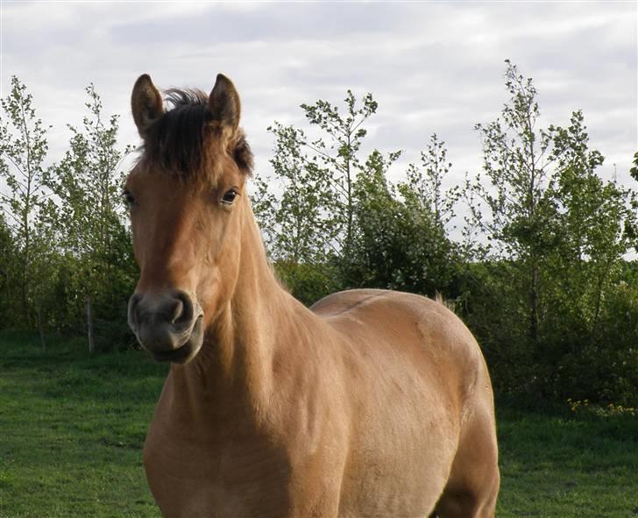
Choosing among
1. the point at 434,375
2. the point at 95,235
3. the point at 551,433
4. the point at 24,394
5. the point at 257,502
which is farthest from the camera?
the point at 95,235

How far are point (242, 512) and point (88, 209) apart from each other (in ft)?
62.5

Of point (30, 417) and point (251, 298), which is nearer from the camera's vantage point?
point (251, 298)

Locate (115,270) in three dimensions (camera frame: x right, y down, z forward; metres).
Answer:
(-4.47, 0.25, 19.12)

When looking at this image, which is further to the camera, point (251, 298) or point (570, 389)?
point (570, 389)

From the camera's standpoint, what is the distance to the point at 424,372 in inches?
175

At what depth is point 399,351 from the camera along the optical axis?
4348 millimetres

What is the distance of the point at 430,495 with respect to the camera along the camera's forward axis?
4172 millimetres

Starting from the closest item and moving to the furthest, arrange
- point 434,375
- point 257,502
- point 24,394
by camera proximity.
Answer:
point 257,502
point 434,375
point 24,394

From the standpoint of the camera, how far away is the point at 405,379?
13.7ft

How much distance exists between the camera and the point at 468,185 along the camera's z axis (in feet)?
40.8

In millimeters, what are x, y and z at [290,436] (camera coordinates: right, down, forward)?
(-100, 622, 3049)

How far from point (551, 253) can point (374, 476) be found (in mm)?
8796

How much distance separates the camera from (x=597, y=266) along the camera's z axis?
466 inches

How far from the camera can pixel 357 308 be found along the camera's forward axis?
185 inches

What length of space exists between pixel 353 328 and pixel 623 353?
787cm

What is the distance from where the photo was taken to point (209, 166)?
2838 millimetres

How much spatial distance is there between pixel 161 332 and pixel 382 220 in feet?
35.4

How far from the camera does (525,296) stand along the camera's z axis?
1231 centimetres

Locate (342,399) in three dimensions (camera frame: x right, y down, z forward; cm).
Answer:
(9, 55, 343)

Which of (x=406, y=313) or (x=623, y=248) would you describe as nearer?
(x=406, y=313)

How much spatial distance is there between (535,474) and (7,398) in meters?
8.31

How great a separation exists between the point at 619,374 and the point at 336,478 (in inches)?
348
